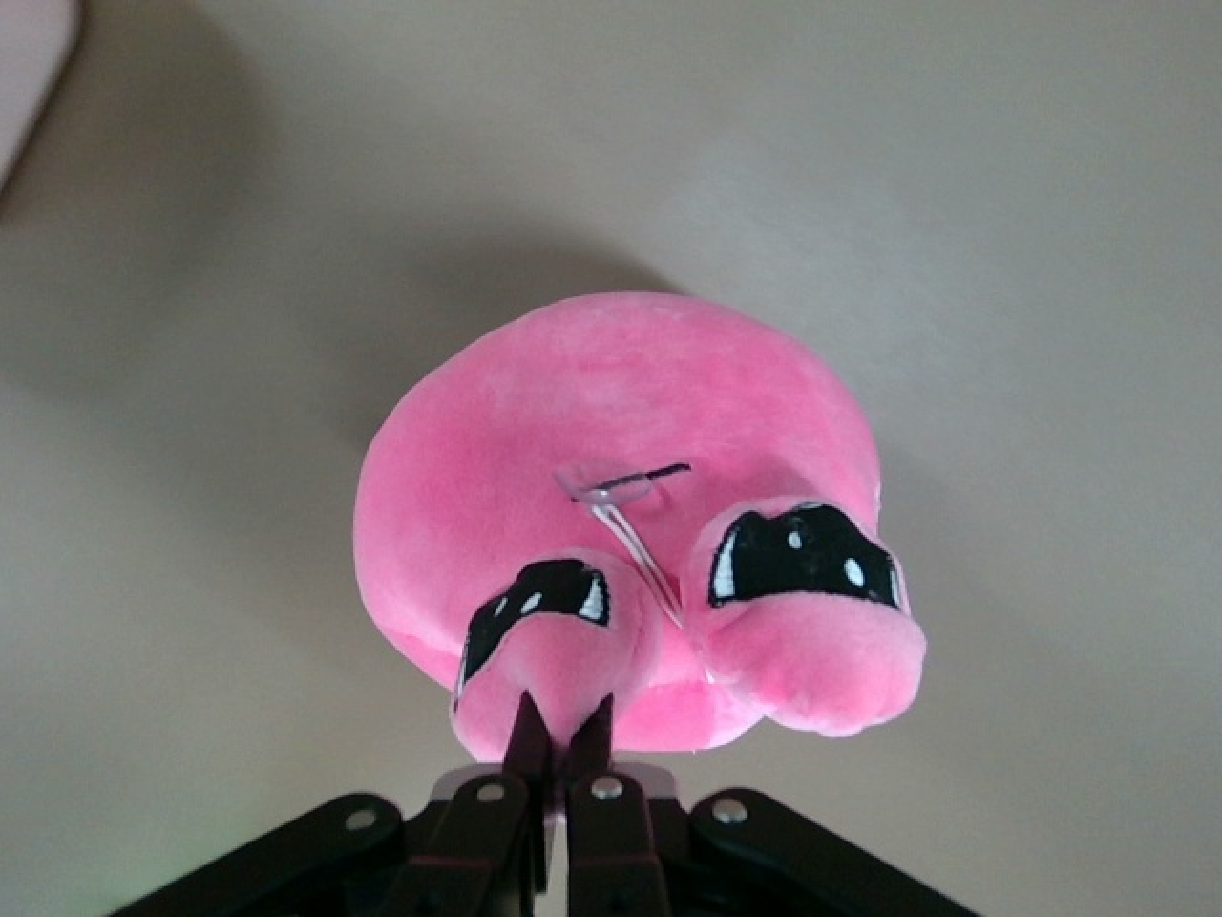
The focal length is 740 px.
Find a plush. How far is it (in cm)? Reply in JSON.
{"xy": [617, 501], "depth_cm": 22.2}
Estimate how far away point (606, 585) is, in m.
0.17
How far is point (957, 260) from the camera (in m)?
0.40
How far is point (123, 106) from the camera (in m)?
0.40
